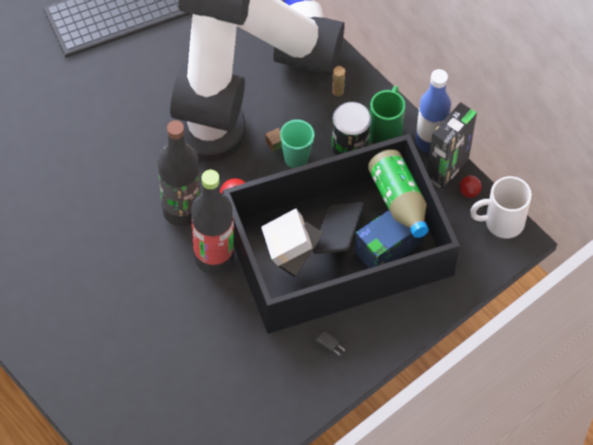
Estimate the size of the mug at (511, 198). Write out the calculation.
Real size ≈ 12.0 cm
Edge pixels: (489, 229), (524, 181)
Size in pixels = √((524 − 489)² + (229 − 181)²) = 59 px
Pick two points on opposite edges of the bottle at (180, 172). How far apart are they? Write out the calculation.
Real size ≈ 7.5 cm
Edge pixels: (158, 174), (198, 171)
Size in pixels = √((198 − 158)² + (174 − 171)²) = 40 px
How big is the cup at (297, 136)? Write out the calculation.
Real size ≈ 8.8 cm
Edge pixels: (294, 121), (303, 164)
Size in pixels = √((303 − 294)² + (164 − 121)²) = 44 px
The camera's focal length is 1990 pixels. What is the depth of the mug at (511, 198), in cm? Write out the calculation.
Depth = focal length × real size ÷ size in pixels = 1990 × 12.0 ÷ 59 = 404.7 cm
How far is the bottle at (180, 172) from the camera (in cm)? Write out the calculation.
Depth = focal length × real size ÷ size in pixels = 1990 × 7.5 ÷ 40 = 373.1 cm
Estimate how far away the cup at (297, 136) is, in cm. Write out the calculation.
Depth = focal length × real size ÷ size in pixels = 1990 × 8.8 ÷ 44 = 398.0 cm
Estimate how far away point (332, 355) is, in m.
3.74
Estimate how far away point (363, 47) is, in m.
4.76
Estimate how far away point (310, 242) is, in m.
3.74
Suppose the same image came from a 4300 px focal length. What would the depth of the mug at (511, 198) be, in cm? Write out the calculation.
Depth = focal length × real size ÷ size in pixels = 4300 × 12.0 ÷ 59 = 874.6 cm
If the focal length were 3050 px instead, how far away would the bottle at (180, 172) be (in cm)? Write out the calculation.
Depth = focal length × real size ÷ size in pixels = 3050 × 7.5 ÷ 40 = 571.9 cm
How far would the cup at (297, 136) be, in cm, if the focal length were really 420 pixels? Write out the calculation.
Depth = focal length × real size ÷ size in pixels = 420 × 8.8 ÷ 44 = 84.0 cm
